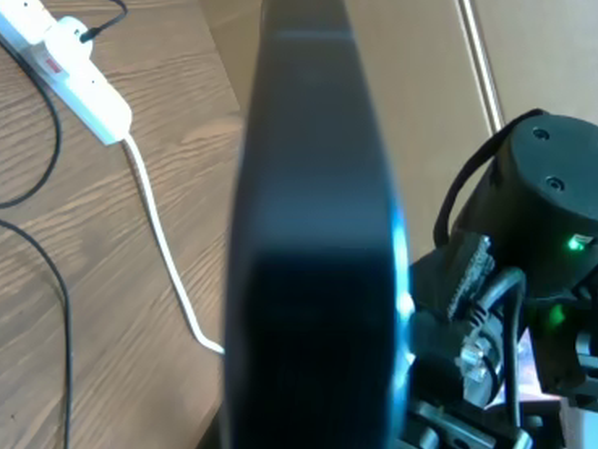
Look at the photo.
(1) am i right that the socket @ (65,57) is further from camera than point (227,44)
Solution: No.
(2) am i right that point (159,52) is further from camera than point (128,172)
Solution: Yes.
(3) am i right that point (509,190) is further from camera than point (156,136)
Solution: No.
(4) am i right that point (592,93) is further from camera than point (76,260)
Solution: Yes.
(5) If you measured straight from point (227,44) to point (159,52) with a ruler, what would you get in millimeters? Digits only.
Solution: 213
